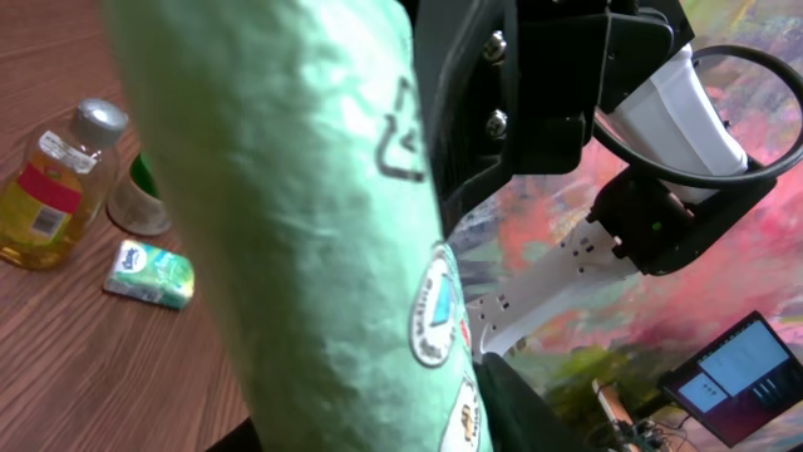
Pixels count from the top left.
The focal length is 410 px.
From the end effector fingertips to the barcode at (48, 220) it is 36 centimetres.
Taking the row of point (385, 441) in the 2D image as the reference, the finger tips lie above it.
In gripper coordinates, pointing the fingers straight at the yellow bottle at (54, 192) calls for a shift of 27 centimetres left and 4 centimetres down.
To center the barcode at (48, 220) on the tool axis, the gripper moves 28 centimetres left and 7 centimetres down.
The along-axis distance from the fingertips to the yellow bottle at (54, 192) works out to 22 centimetres.
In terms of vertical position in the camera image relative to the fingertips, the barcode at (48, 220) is further up.
